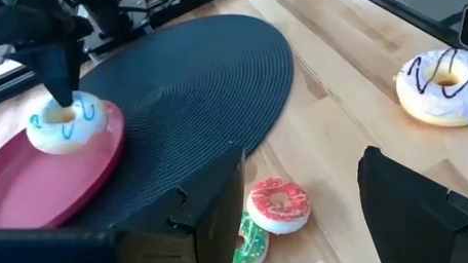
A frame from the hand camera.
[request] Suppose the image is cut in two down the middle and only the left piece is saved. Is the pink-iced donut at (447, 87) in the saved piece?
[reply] No.
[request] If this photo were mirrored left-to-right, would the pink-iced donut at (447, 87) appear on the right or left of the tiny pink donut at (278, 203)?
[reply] Left.
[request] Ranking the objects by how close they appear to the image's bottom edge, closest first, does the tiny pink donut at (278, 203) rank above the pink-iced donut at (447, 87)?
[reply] Yes.
